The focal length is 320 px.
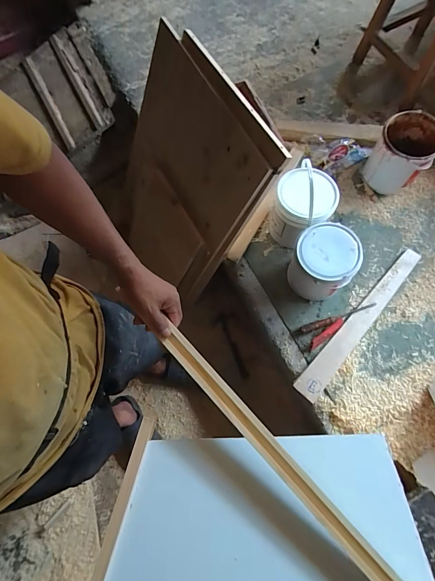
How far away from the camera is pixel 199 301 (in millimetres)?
1358

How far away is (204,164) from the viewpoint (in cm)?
105.1

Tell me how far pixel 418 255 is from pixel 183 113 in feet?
3.07

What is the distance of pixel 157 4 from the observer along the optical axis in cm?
169.9

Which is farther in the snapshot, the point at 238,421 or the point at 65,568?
the point at 65,568

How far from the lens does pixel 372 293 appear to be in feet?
3.40

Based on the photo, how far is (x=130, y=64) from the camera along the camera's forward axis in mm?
1606

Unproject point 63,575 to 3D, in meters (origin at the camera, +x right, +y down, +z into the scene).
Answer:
(-0.512, 0.949, 1.072)

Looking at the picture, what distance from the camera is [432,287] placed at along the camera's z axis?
1.03 metres

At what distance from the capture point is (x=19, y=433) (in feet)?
1.00

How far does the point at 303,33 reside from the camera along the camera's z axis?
1.45m

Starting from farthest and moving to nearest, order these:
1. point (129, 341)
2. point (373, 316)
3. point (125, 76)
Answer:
1. point (125, 76)
2. point (373, 316)
3. point (129, 341)

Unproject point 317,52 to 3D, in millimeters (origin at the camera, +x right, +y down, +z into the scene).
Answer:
(413, -984, 1333)

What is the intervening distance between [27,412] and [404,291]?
3.527 ft

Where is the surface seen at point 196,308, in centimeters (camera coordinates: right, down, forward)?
(-9.1, 7.7, 137.9)

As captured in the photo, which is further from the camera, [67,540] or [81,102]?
[81,102]

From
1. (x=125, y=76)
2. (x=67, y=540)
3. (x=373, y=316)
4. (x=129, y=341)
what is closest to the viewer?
(x=129, y=341)

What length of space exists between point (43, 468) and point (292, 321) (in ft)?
2.53

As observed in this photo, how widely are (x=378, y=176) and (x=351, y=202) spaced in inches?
4.54

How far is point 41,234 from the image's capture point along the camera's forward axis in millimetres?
1584

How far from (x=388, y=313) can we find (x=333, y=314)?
0.551 feet

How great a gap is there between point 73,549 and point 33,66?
231.5 centimetres

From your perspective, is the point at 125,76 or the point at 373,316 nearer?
the point at 373,316
